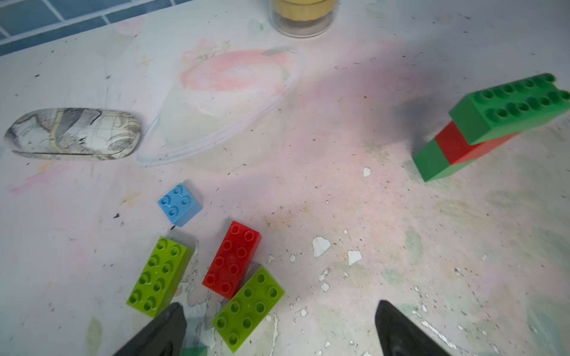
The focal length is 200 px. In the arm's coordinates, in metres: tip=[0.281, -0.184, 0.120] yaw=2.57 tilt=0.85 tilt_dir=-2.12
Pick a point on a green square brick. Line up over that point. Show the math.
Green square brick: pixel (252, 303)
Spot straight below the gripper: (281, 290)
Offset right in the picture ~ -0.027 m
Offset up in the picture ~ -0.010 m
Picture right, in the arm's axes = (cos(yaw), sin(yaw)) = (cos(2.57), sin(2.57)) = (-0.841, 0.541)
Picture up, in the arm's axes = (-sin(yaw), cos(yaw)) = (-0.541, -0.841)
Move = offset right * picture right + offset up * picture up = -0.027 * (-0.841, 0.541) + (-0.010) * (-0.541, -0.841) = (0.028, -0.006) m
Goal = tip + move = (0.281, -0.184) + (0.028, -0.006) = (0.309, -0.190) m
Distance to move = sqrt(0.028**2 + (-0.006)**2) = 0.029 m
Lined up to begin with (within 0.02 m)? 0.029 >= 0.02, so no
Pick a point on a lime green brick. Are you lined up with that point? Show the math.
Lime green brick: pixel (151, 295)
Spot straight below the gripper: (281, 290)
Offset right in the picture ~ -0.123 m
Offset up in the picture ~ -0.004 m
Picture right, in the arm's axes = (cos(yaw), sin(yaw)) = (cos(2.57), sin(2.57)) = (-0.841, 0.541)
Picture up, in the arm's axes = (-sin(yaw), cos(yaw)) = (-0.541, -0.841)
Move = offset right * picture right + offset up * picture up = -0.123 * (-0.841, 0.541) + (-0.004) * (-0.541, -0.841) = (0.106, -0.063) m
Goal = tip + move = (0.281, -0.184) + (0.106, -0.063) = (0.387, -0.247) m
Distance to move = sqrt(0.106**2 + (-0.063)**2) = 0.123 m
Lined up (within 0.02 m)? 0.123 >= 0.02, so no
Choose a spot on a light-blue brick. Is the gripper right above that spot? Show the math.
Light-blue brick: pixel (179, 204)
Spot straight below the gripper: (281, 290)
Offset right in the picture ~ -0.110 m
Offset up in the picture ~ 0.079 m
Picture right, in the arm's axes = (cos(yaw), sin(yaw)) = (cos(2.57), sin(2.57)) = (-0.841, 0.541)
Picture up, in the arm's axes = (-sin(yaw), cos(yaw)) = (-0.541, -0.841)
Move = offset right * picture right + offset up * picture up = -0.110 * (-0.841, 0.541) + 0.079 * (-0.541, -0.841) = (0.050, -0.126) m
Goal = tip + move = (0.281, -0.184) + (0.050, -0.126) = (0.331, -0.310) m
Distance to move = sqrt(0.050**2 + (-0.126)**2) = 0.136 m
Lined up (within 0.02 m)? 0.136 >= 0.02, so no
